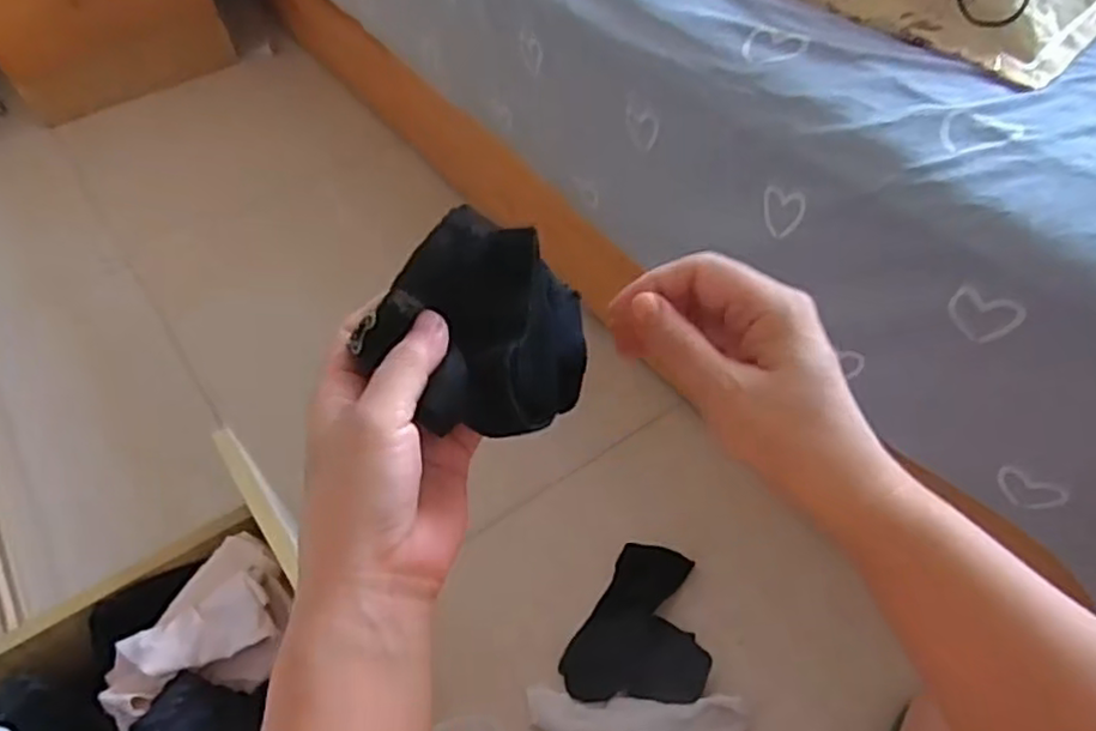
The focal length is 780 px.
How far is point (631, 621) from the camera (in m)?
0.822
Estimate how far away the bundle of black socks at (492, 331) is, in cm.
32.9
